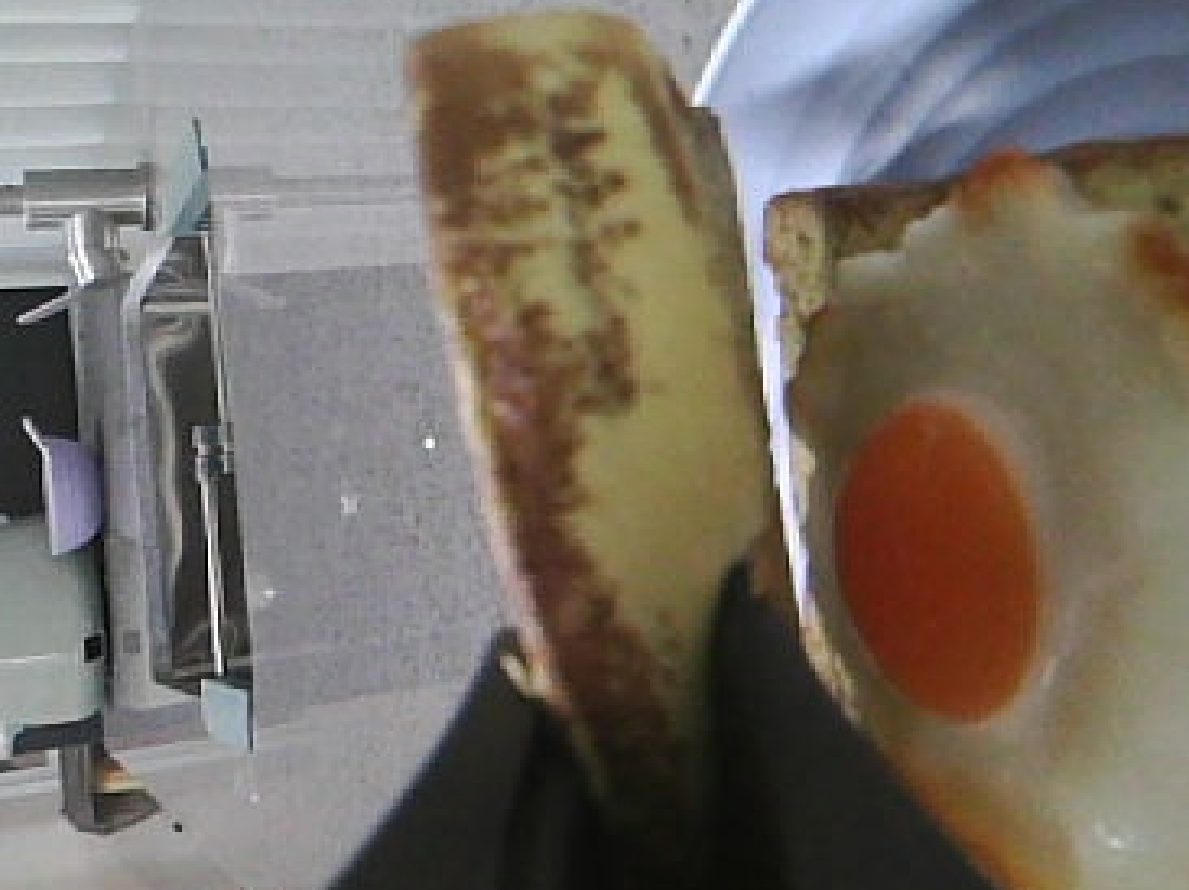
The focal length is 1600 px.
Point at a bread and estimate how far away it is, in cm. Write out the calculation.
Position in the image: (576, 186)
Edges: (550, 16), (674, 844)
Apparent size = √((674 - 550)² + (844 - 16)²) = 837 px
True size ≈ 5.7 cm
Depth = focal length · true size / apparent size = 1600 · 5.7 / 837 = 10.9 cm
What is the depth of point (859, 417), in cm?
21.3
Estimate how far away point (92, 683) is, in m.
1.821
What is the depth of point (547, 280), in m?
0.105
